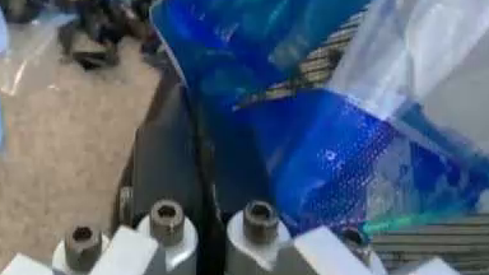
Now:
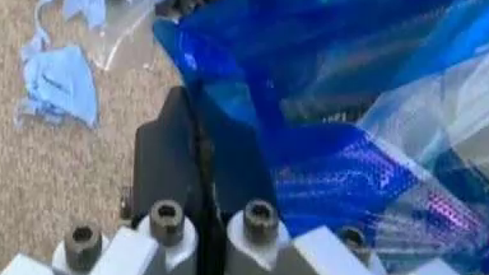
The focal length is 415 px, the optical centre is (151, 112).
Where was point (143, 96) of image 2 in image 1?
[49, 116]
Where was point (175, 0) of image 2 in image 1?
[80, 21]
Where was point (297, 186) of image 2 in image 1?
hidden
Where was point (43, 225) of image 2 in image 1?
out of view
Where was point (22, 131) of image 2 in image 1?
out of view
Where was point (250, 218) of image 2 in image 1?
on the gripper
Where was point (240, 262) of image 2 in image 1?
on the gripper
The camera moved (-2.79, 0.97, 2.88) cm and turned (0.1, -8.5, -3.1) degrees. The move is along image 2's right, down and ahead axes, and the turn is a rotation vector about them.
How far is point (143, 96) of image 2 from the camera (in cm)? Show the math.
Same point in image 1: (49, 116)
Lens distortion: small
Without the rotation = (49, 116) rotated by (-0.1, 8.5, 3.1) degrees = (112, 113)
Disparity in x = 112 − 143 = -31 px
Pixels from centre = 112 − 151 = -39 px
Depth = (focal length × move right − pixels from centre × move ahead) / disparity = (415 × (-2.79) − (-39) × 2.88) / (-31) = (-1157.85 − (-112.32)) / (-31) = -1045.53 / (-31) = 33.7 cm
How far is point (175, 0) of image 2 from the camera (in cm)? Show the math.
Same point in image 1: (80, 21)
Lens distortion: small, but non-square pixels can throw off triangulation
Depth by eye ≈ 40.5 cm
